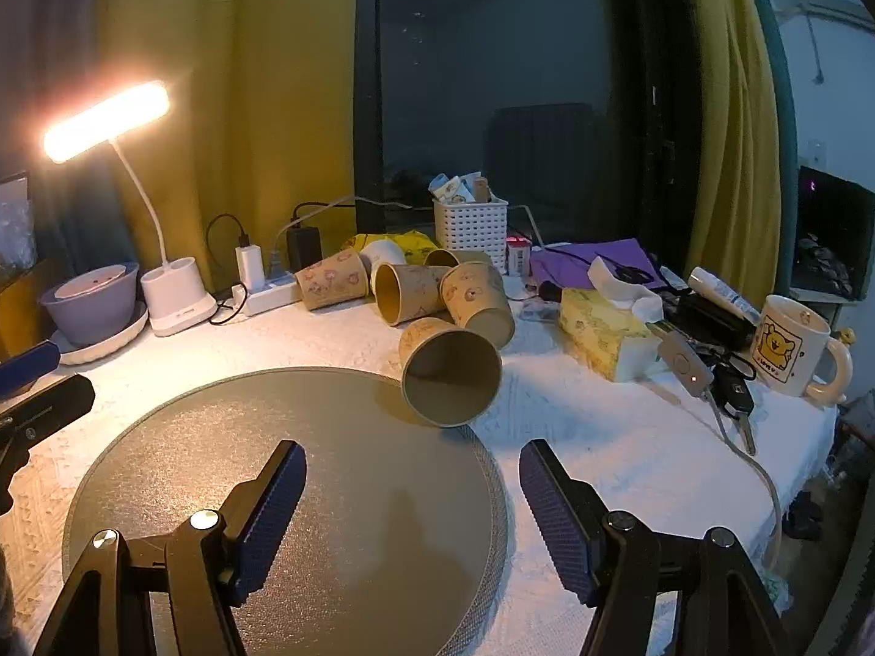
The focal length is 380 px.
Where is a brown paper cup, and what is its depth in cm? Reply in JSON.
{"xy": [453, 368], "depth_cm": 28.6}
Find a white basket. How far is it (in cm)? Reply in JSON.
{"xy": [463, 227], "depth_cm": 52.2}
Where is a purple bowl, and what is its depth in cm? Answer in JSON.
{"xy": [93, 316], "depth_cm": 34.9}
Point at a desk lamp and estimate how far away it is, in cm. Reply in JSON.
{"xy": [178, 302], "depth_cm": 45.9}
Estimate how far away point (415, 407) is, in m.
0.26
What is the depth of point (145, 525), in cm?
18.1
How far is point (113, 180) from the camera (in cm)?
36.3
